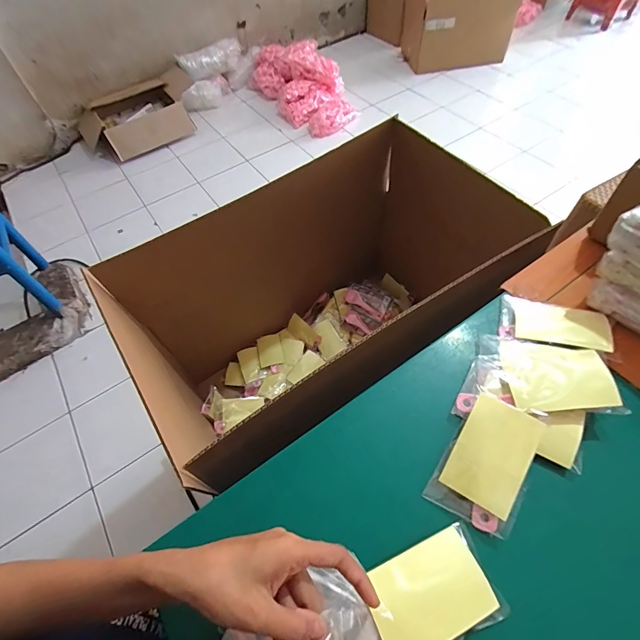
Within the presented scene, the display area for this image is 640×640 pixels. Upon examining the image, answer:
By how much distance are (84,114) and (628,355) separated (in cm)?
250.2

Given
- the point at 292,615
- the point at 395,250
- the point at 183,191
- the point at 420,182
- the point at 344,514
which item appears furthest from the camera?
the point at 183,191

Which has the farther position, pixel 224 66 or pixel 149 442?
pixel 224 66

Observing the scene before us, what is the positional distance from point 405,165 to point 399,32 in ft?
6.93

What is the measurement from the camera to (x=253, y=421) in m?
0.40

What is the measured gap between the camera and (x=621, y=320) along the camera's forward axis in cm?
40.0

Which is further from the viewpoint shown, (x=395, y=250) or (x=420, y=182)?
(x=395, y=250)

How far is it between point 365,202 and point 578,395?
1.972 ft

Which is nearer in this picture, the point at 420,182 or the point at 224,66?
the point at 420,182

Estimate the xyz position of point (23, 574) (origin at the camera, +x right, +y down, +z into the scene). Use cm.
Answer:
(-22.6, 19.4, 27.5)

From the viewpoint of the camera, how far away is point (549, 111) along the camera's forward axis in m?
1.94

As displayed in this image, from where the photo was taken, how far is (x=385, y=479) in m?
0.34

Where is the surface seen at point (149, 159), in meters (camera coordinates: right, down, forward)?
(-0.928, -0.873, 1.961)

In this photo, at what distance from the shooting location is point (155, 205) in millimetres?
1894

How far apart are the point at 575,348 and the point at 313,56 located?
2.19 m

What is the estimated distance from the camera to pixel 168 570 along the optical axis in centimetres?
24.7

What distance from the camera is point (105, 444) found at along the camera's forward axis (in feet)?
3.89

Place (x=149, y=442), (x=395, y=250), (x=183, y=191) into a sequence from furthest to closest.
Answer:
(x=183, y=191) → (x=149, y=442) → (x=395, y=250)

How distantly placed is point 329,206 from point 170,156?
5.193ft

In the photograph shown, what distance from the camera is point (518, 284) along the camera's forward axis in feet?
1.50

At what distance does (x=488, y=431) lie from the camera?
13.07 inches

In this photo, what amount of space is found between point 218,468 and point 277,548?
0.510 ft

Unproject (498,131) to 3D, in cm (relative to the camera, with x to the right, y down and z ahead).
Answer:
(97.1, -102.5, 196.4)
